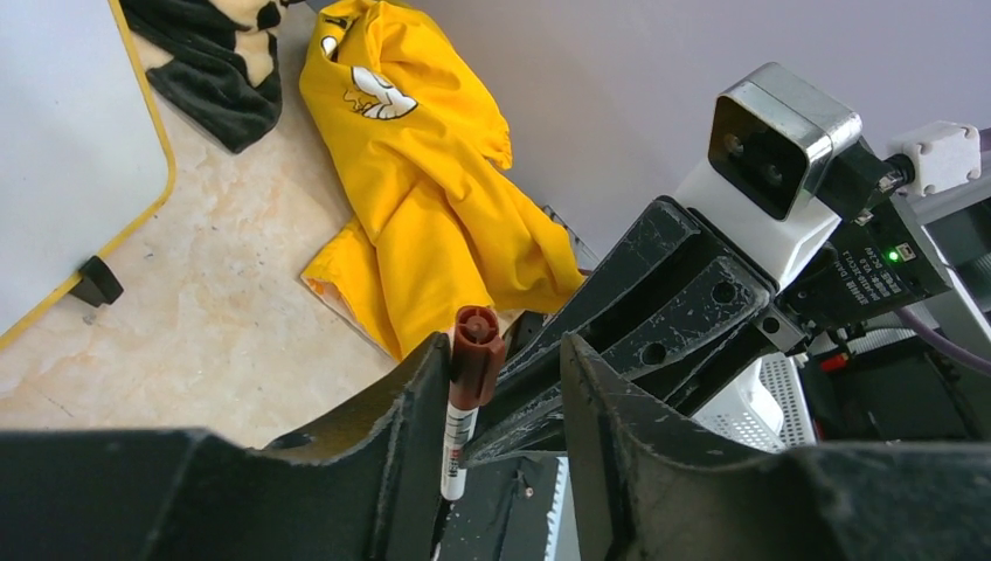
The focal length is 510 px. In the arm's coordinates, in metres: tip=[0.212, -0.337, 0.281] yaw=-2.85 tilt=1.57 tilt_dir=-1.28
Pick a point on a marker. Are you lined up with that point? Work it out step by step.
Marker: at (479, 347)
Where the gripper would land if it went straight down: (218, 527)
Offset right in the image ~ -0.018 m, after correcting for the viewing angle (in raw pixels, the point is right of the landing spot)
Offset up in the image ~ -0.014 m, after correcting for the viewing angle (in raw pixels, the point is above the landing spot)
Image right, in the arm's axes = (cos(yaw), sin(yaw)) = (cos(-2.85), sin(-2.85)) = (-0.958, -0.287)
Image up, in the arm's axes = (-sin(yaw), cos(yaw)) = (0.287, -0.958)
Move = offset right * image right + offset up * image up = -0.018 * (-0.958, -0.287) + (-0.014) * (0.287, -0.958) = (0.013, 0.019) m
New position = tip + move = (0.212, -0.337) + (0.013, 0.019) = (0.225, -0.318) m
Length of the move = sqrt(0.013**2 + 0.019**2) = 0.023 m
Lined up (within 0.02 m)? 0.023 >= 0.02, so no
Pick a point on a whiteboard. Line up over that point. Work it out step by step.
Whiteboard: at (84, 152)
Where the gripper would land if it went straight down: (218, 527)
Offset right in the image ~ -0.151 m
Offset up in the image ~ 0.153 m
Image right, in the arm's axes = (cos(yaw), sin(yaw)) = (cos(-2.85), sin(-2.85)) = (-0.958, -0.287)
Image up, in the arm's axes = (-sin(yaw), cos(yaw)) = (0.287, -0.958)
Move = offset right * image right + offset up * image up = -0.151 * (-0.958, -0.287) + 0.153 * (0.287, -0.958) = (0.189, -0.103) m
New position = tip + move = (0.212, -0.337) + (0.189, -0.103) = (0.401, -0.440) m
Length of the move = sqrt(0.189**2 + (-0.103)**2) = 0.215 m
Lined up before moving (within 0.02 m)? 0.215 >= 0.02, so no
